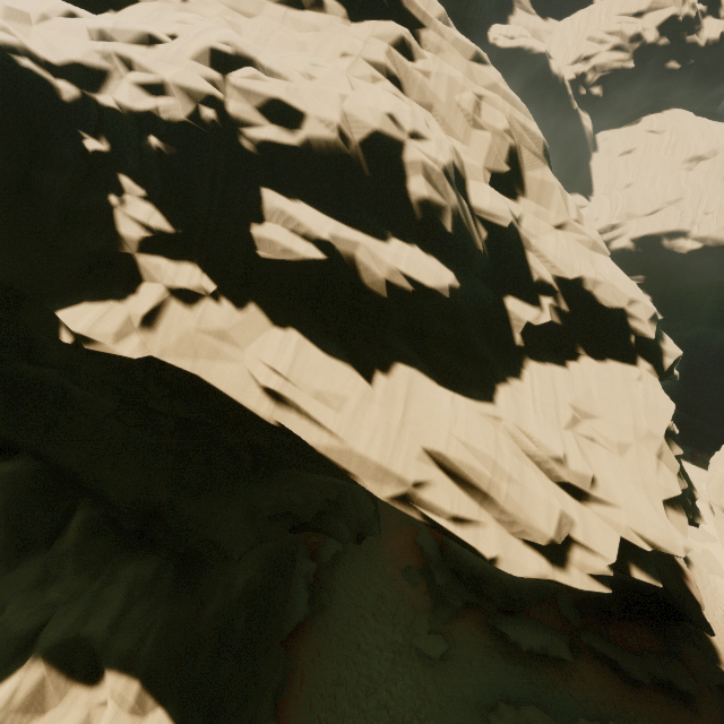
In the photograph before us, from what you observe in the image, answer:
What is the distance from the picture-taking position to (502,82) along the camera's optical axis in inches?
566

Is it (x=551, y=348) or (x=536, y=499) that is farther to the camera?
(x=551, y=348)

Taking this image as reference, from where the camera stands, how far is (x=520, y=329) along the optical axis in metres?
12.0

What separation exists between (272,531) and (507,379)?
29.7ft

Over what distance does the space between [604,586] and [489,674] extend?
14267 millimetres

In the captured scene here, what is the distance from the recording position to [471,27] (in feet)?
159

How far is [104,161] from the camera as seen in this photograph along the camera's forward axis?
9.67 m

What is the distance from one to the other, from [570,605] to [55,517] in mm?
27321

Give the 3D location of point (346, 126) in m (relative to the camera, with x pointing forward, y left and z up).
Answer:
(9.51, 0.40, 6.19)

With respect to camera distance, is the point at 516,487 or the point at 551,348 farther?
the point at 551,348

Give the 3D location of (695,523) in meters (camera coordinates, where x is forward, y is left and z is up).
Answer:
(12.86, -11.83, -5.73)

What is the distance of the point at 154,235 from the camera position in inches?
379

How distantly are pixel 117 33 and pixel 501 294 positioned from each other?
12817 mm

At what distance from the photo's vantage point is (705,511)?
121 ft

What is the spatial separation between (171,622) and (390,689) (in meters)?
12.0

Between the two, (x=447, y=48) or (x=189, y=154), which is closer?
(x=189, y=154)

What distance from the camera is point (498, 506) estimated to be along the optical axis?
906 cm

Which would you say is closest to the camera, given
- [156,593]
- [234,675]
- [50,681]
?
[50,681]

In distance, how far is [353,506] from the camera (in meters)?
14.1

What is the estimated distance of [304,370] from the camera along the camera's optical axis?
9.28 metres

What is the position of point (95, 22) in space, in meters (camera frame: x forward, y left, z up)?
(9.23, 6.80, 8.67)

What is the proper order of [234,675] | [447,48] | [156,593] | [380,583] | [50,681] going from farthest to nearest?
[380,583]
[447,48]
[234,675]
[156,593]
[50,681]

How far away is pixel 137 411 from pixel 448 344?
9487 mm
